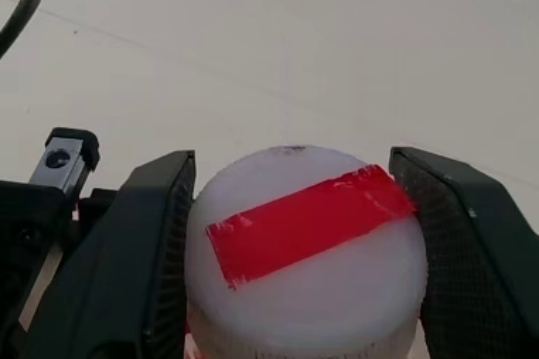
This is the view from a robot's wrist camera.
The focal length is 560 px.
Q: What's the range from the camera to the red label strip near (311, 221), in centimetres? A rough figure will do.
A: 8
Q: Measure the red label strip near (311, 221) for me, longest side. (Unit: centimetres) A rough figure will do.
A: 3
